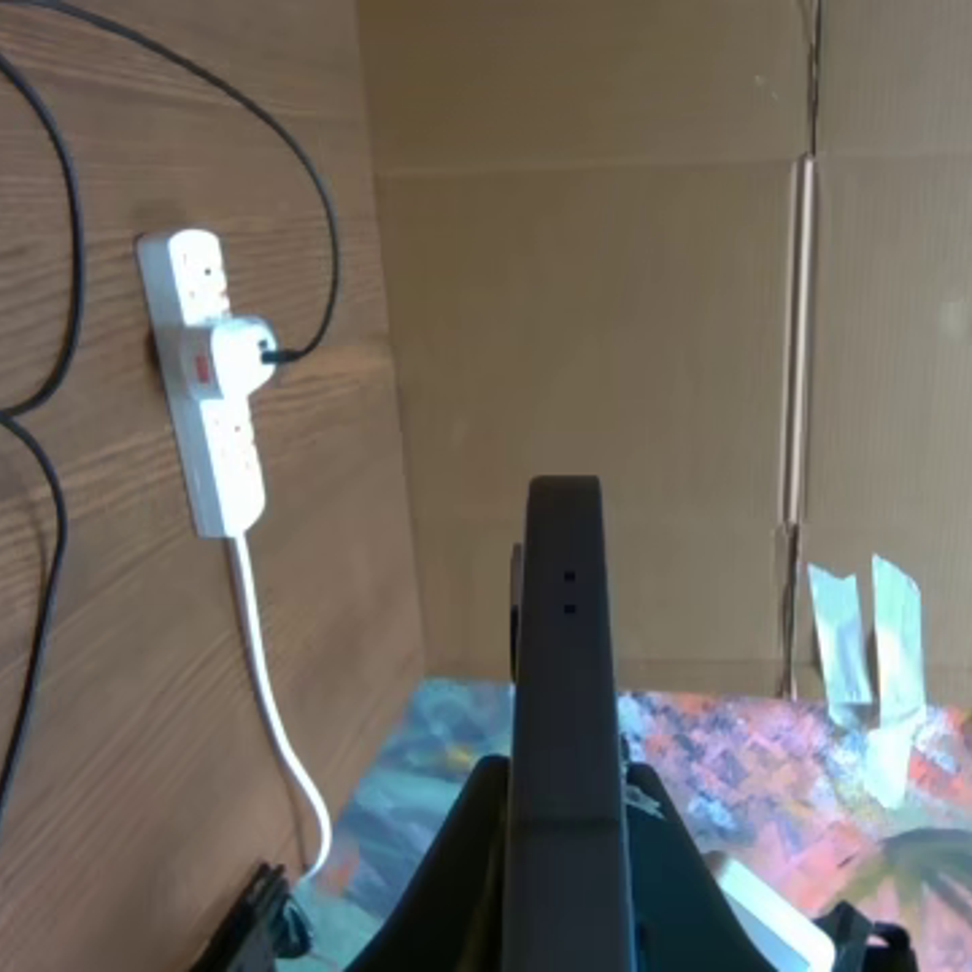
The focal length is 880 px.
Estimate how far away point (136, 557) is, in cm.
55.0
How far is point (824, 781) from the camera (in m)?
1.078
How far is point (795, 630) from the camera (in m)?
1.013
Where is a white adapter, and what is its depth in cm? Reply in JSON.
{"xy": [211, 346], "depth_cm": 54.9}
